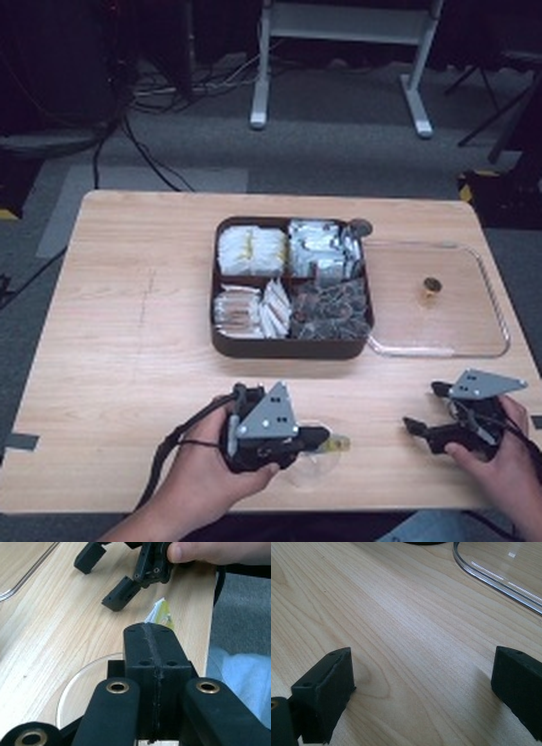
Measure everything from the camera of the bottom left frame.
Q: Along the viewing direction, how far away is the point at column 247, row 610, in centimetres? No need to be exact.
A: About 133 centimetres
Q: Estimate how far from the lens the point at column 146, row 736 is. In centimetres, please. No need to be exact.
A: About 9 centimetres
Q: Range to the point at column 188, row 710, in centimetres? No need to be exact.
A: About 8 centimetres
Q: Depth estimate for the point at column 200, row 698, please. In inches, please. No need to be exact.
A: About 3 inches
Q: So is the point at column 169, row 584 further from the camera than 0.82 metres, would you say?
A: No
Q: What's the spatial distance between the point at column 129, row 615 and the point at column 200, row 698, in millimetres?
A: About 233 millimetres
